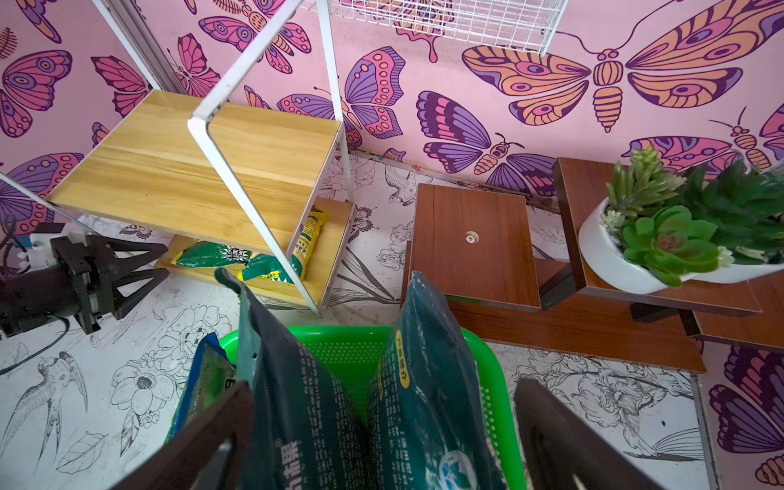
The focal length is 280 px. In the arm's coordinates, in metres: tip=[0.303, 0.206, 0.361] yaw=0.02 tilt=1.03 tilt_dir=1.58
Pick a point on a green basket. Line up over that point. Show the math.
Green basket: at (347, 348)
Where the gripper would land: (384, 412)
Offset right in the picture ~ -0.048 m
Offset up in the picture ~ 0.076 m
Picture right, in the arm's axes = (cos(yaw), sin(yaw)) = (cos(0.02), sin(0.02)) = (1.000, 0.020)
Picture up, in the arm's axes = (-sin(yaw), cos(yaw)) = (-0.020, 1.000)
Move = offset right * picture right + offset up * picture up = -0.048 * (1.000, 0.020) + 0.076 * (-0.020, 1.000) = (-0.050, 0.075) m
Target = tip + move = (0.303, 0.206) + (-0.050, 0.075) = (0.253, 0.281) m
Length of the move = sqrt((-0.050)**2 + 0.075**2) = 0.090 m
Lined up before the move (within 0.02 m)? 0.090 >= 0.02, so no
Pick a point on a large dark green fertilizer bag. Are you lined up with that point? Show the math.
Large dark green fertilizer bag: at (431, 446)
Where the gripper would land: (384, 412)
Offset right in the picture ~ 0.025 m
Offset up in the picture ~ -0.015 m
Picture right, in the arm's axes = (cos(yaw), sin(yaw)) = (cos(0.02), sin(0.02)) = (1.000, 0.020)
Picture up, in the arm's axes = (-sin(yaw), cos(yaw)) = (-0.020, 1.000)
Move = offset right * picture right + offset up * picture up = 0.025 * (1.000, 0.020) + (-0.015) * (-0.020, 1.000) = (0.025, -0.014) m
Target = tip + move = (0.303, 0.206) + (0.025, -0.014) = (0.328, 0.192) m
Length of the move = sqrt(0.025**2 + (-0.014)**2) = 0.029 m
Lined up (within 0.02 m)? 0.029 >= 0.02, so no
